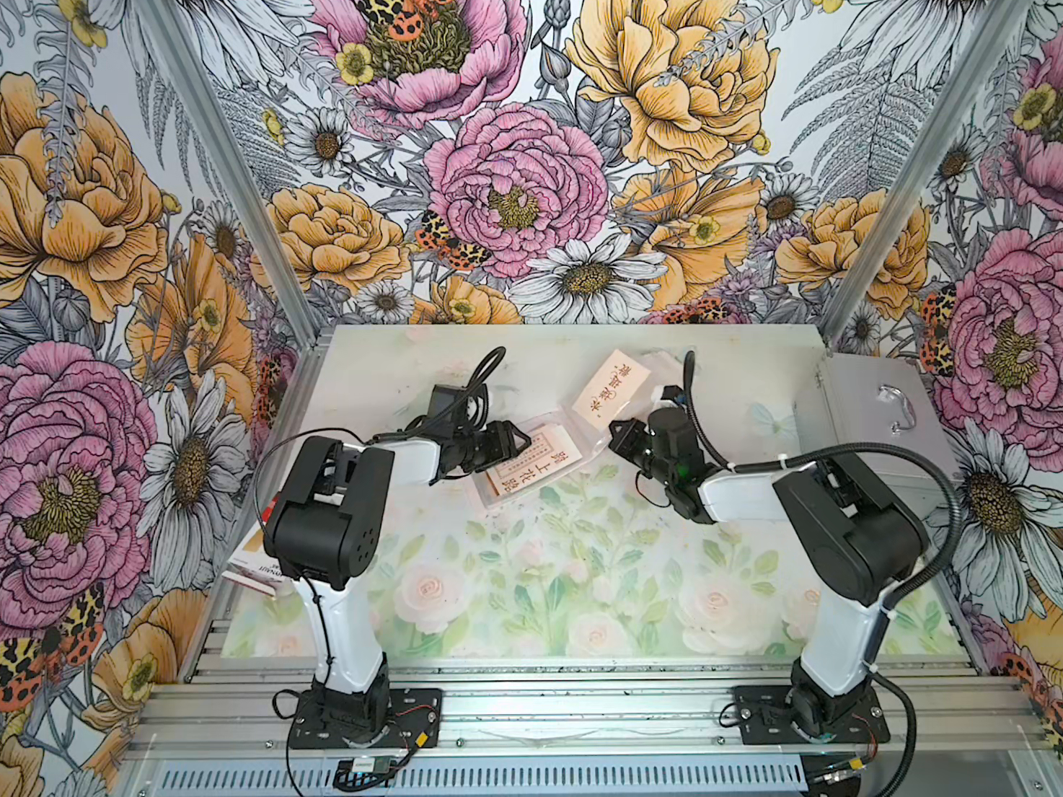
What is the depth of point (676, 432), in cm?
75.8
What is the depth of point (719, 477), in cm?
71.2
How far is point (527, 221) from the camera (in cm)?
106.7
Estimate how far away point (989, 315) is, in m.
0.834
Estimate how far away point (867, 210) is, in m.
1.053
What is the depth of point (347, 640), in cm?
59.0
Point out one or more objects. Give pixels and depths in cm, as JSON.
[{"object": "aluminium rail frame", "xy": [652, 721], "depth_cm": 76.7}]
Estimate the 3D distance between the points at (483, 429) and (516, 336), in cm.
38.3
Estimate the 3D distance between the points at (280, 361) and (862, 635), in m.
1.113
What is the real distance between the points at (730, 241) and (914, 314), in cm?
35.8
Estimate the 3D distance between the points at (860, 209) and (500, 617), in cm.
99.1
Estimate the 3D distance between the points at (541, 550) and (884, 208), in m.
0.903
